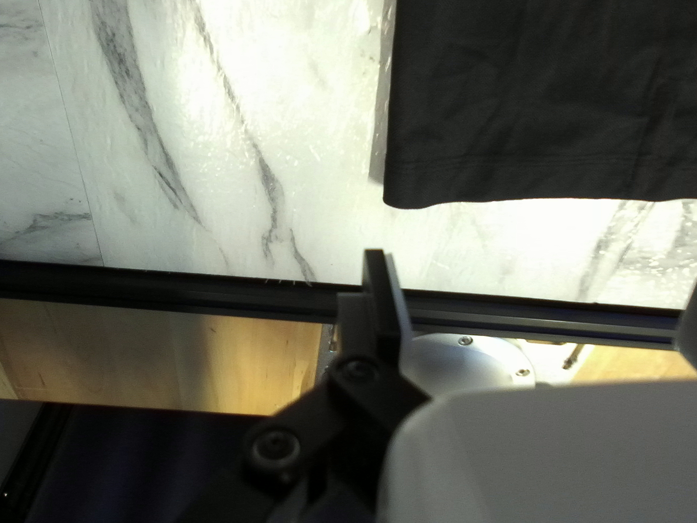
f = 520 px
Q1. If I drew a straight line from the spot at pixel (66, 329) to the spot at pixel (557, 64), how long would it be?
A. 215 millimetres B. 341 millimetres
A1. B

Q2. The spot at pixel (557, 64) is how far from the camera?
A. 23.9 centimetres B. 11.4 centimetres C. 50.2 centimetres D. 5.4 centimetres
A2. A

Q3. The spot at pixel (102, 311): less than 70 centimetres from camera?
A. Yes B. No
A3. A

